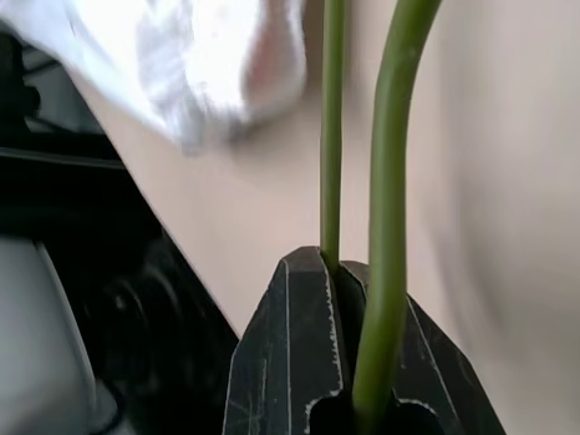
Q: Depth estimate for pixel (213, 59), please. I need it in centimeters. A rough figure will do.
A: about 14 centimeters
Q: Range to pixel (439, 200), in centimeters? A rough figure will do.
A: about 11 centimeters
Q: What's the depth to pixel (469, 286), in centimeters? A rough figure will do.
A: about 11 centimeters
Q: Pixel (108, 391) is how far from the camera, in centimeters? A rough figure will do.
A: about 30 centimeters
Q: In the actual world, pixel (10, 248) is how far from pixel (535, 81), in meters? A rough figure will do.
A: about 0.30 meters
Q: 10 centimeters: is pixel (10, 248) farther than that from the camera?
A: yes
